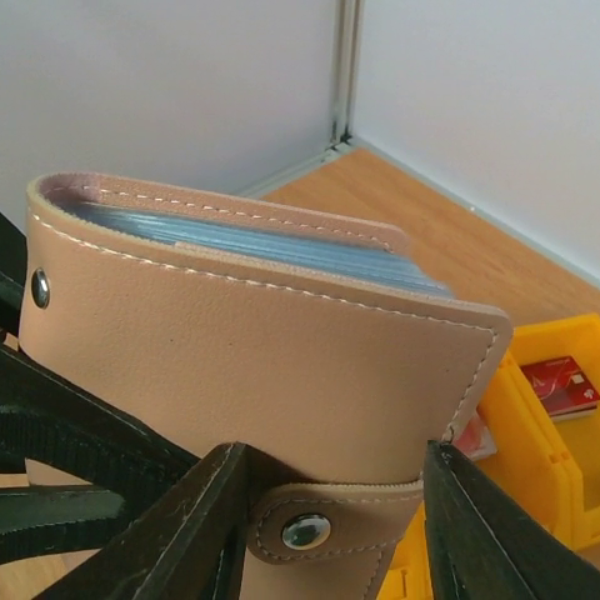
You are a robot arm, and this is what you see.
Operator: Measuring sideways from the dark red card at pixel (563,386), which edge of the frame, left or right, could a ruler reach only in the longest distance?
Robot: Left.
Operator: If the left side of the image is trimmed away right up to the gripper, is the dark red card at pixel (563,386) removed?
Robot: No.
